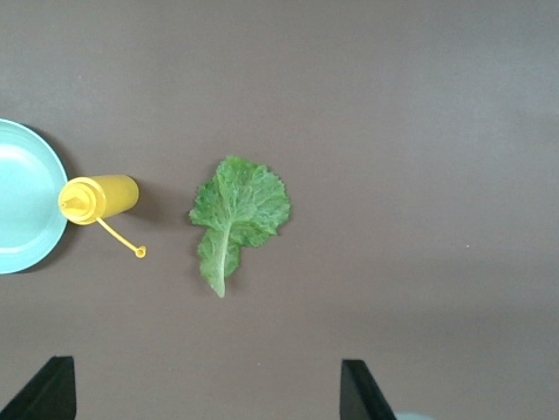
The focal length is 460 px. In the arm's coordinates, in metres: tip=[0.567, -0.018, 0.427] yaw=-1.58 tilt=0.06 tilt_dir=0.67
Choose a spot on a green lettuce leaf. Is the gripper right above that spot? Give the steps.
Green lettuce leaf: pixel (239, 209)
Spot straight below the gripper: (241, 228)
Error right in the picture ≈ -0.002 m
Error up in the picture ≈ 0.024 m
Picture right, in the arm's axes = (cos(yaw), sin(yaw)) = (cos(-1.58), sin(-1.58)) = (-0.009, -1.000)
Picture up, in the arm's axes = (-sin(yaw), cos(yaw)) = (1.000, -0.009)
Move = error right * picture right + error up * picture up = -0.002 * (-0.009, -1.000) + 0.024 * (1.000, -0.009) = (0.024, 0.002) m
Goal = tip + move = (0.567, -0.018) + (0.024, 0.002) = (0.591, -0.016) m
Distance to move = sqrt(0.024^2 + 0.002^2) = 0.024 m
Lined up (within 0.02 m)? 0.024 >= 0.02, so no
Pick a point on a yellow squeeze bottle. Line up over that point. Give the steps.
Yellow squeeze bottle: pixel (99, 200)
Spot straight below the gripper: (241, 228)
Error right in the picture ≈ -0.137 m
Error up in the picture ≈ 0.045 m
Picture right, in the arm's axes = (cos(yaw), sin(yaw)) = (cos(-1.58), sin(-1.58)) = (-0.009, -1.000)
Picture up, in the arm's axes = (-sin(yaw), cos(yaw)) = (1.000, -0.009)
Move = error right * picture right + error up * picture up = -0.137 * (-0.009, -1.000) + 0.045 * (1.000, -0.009) = (0.046, 0.137) m
Goal = tip + move = (0.567, -0.018) + (0.046, 0.137) = (0.613, 0.119) m
Distance to move = sqrt(0.046^2 + 0.137^2) = 0.145 m
Lined up to begin with (within 0.02 m)? 0.145 >= 0.02, so no
